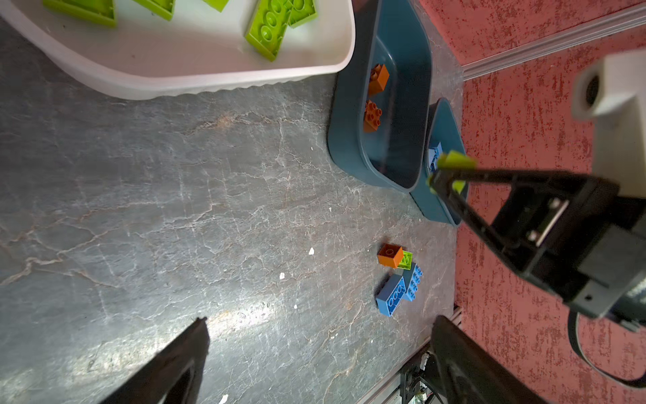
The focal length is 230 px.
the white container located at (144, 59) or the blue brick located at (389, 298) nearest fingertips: the white container
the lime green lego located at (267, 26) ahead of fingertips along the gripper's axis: 20.8 centimetres
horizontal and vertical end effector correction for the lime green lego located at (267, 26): 4.8 centimetres left, 13.1 centimetres up
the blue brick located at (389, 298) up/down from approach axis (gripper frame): 21.7 centimetres down
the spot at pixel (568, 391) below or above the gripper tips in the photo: below
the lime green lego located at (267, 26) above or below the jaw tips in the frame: above
